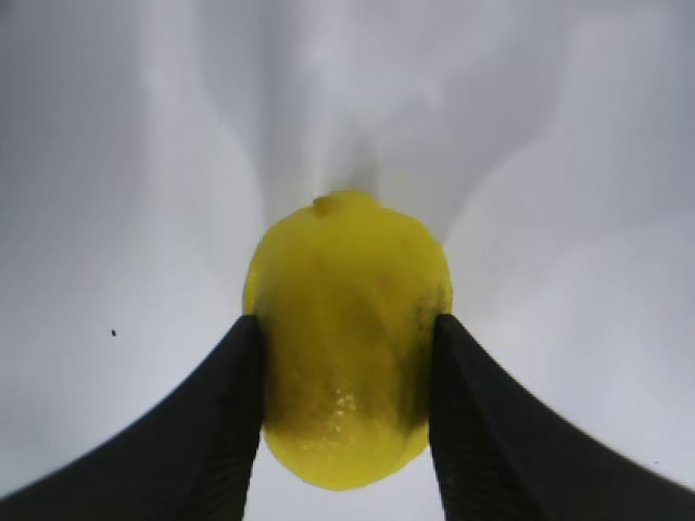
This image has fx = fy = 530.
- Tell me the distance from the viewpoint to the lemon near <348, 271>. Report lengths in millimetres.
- around 106 mm
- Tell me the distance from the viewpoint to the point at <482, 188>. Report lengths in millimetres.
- around 137 mm
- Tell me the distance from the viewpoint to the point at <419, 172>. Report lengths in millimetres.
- around 137 mm
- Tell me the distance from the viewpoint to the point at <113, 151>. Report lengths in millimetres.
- around 144 mm
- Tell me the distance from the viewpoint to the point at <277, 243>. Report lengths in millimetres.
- around 114 mm
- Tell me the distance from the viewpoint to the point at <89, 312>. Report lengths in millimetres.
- around 166 mm
